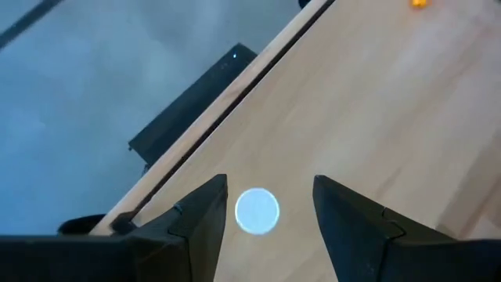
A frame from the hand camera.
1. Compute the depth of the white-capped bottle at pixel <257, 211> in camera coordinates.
The range from the camera to the white-capped bottle at pixel <257, 211> is 5.9 inches.
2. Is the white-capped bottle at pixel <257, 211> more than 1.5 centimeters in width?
Yes.
